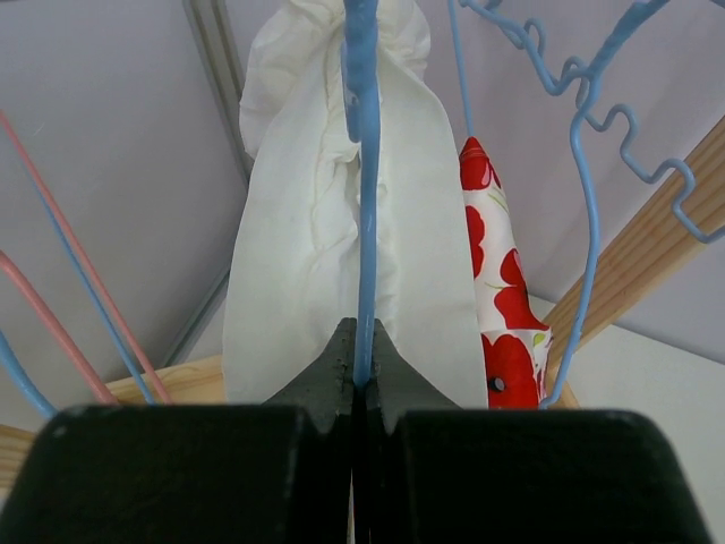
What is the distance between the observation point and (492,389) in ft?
0.88

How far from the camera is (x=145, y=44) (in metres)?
0.44

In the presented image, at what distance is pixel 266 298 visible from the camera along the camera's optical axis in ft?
0.57

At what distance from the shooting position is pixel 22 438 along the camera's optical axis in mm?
366

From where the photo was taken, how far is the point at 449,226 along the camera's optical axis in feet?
0.61

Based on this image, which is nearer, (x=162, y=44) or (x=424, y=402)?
(x=424, y=402)

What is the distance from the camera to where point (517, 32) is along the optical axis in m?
0.38

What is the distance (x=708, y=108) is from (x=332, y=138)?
37.2 centimetres

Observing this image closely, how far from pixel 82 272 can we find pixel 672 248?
524 mm

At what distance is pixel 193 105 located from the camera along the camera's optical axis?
1.779 feet

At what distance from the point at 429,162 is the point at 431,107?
0.02m

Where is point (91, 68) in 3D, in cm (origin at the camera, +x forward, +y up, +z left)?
(39.6, 18.2, 24.1)

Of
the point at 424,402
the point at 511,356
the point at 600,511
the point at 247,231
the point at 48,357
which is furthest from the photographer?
the point at 48,357

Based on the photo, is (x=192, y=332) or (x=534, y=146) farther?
(x=192, y=332)

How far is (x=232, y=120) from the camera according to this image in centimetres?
61.3

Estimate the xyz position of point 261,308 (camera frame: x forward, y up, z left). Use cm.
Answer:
(17.5, -1.5, 3.9)

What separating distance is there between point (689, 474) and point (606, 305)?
336 mm

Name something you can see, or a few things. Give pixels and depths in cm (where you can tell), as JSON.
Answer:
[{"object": "empty notched hanger", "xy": [591, 215]}, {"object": "red-flowered garment", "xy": [499, 305], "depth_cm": 27.2}, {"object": "wooden rack", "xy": [650, 243], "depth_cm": 33.1}, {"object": "blue hanger", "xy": [366, 205]}, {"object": "white skirt", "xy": [307, 272], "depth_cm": 17.4}]
